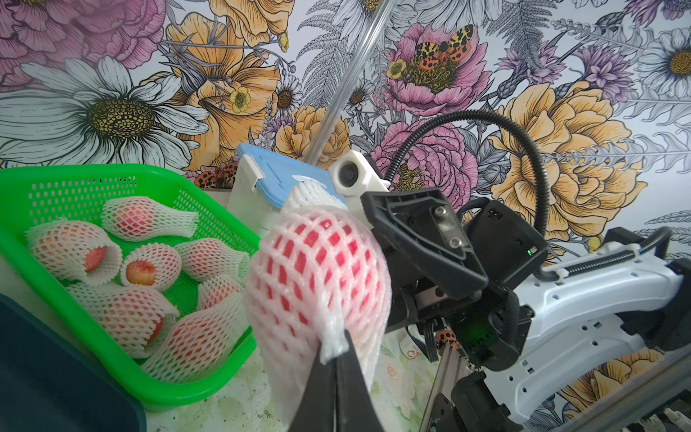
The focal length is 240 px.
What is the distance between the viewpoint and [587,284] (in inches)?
9.51

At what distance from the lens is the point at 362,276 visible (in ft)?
0.321

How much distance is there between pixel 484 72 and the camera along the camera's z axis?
647 mm

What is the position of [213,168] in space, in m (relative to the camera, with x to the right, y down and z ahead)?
(-0.358, -0.109, 0.698)

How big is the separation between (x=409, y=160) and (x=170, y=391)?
0.726m

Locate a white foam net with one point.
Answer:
[284,310]

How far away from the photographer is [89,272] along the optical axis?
0.987ft

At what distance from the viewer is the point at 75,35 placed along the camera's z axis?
386 mm

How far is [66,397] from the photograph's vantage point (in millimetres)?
232

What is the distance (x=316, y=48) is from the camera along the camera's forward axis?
0.706 m

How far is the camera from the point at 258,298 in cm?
9.4

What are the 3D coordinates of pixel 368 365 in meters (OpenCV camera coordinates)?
(0.012, 0.057, 0.095)

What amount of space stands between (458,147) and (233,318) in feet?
2.234

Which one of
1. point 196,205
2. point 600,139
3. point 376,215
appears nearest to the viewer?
point 376,215

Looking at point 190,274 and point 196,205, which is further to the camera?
point 196,205

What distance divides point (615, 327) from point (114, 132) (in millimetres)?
853

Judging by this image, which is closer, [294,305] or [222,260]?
[294,305]

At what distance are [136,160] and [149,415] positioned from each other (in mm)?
494
